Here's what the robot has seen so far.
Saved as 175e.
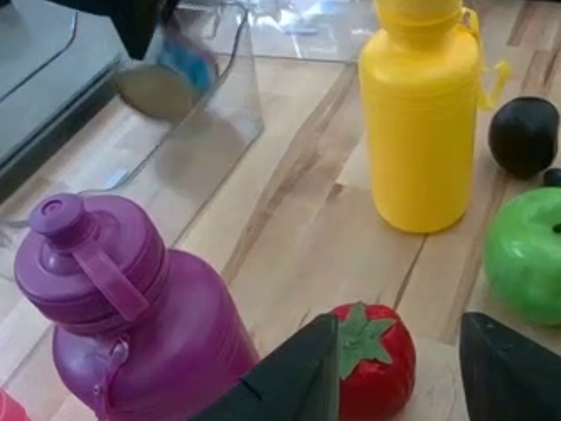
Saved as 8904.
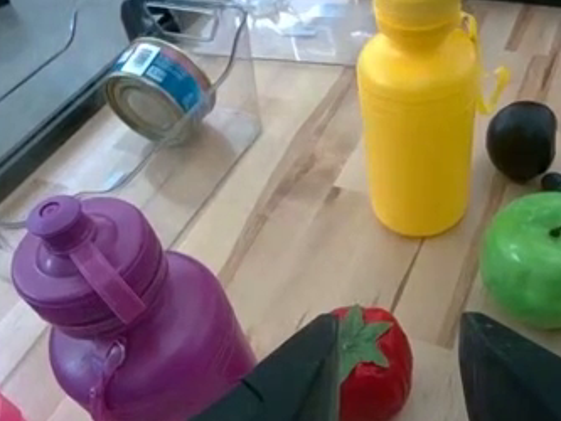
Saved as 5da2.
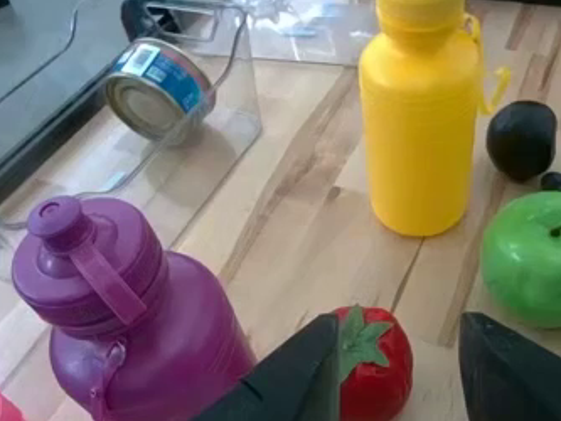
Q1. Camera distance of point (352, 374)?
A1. About 26.6 centimeters from the camera.

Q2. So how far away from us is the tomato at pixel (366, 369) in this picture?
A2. Depth: 26.7 centimeters.

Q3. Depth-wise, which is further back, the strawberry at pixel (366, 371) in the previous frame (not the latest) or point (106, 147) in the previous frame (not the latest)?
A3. Probably point (106, 147) in the previous frame (not the latest).

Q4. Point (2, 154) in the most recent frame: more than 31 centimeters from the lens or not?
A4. yes

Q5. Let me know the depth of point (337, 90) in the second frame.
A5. Close to 53.5 centimeters.

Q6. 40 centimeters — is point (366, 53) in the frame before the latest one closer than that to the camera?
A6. yes

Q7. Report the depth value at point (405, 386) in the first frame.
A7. Maybe 27.7 centimeters.

